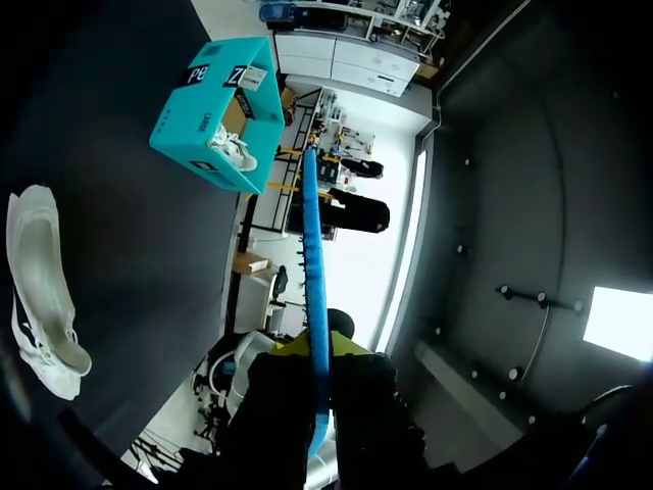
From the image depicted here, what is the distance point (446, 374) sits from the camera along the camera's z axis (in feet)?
6.524

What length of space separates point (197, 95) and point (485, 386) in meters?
2.755

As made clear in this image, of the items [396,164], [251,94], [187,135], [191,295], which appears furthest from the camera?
[396,164]

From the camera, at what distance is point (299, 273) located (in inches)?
128.63

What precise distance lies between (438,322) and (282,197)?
10.481 feet

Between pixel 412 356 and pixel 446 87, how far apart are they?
4686mm

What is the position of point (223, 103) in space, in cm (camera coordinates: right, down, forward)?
(-16.6, -24.1, 26.6)

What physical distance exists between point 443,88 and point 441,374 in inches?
176.37

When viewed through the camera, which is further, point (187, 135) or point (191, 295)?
point (191, 295)

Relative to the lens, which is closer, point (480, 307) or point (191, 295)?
point (191, 295)

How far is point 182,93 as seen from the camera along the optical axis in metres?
0.258

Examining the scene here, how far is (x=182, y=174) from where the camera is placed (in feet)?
1.359

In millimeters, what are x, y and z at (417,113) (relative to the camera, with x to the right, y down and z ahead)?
(1475, -2156, 2681)

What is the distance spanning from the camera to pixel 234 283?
311.3cm

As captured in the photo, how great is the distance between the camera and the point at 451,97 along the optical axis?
250.8cm

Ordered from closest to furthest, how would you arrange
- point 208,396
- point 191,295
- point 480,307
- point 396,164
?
point 191,295 < point 480,307 < point 208,396 < point 396,164

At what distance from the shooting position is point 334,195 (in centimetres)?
208.3

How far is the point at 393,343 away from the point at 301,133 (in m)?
3.689

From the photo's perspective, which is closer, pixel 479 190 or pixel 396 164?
pixel 479 190

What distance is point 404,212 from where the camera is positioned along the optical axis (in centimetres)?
337.5

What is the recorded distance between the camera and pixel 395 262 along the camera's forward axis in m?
3.387

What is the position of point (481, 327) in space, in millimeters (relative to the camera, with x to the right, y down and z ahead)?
(1914, 942, 2002)
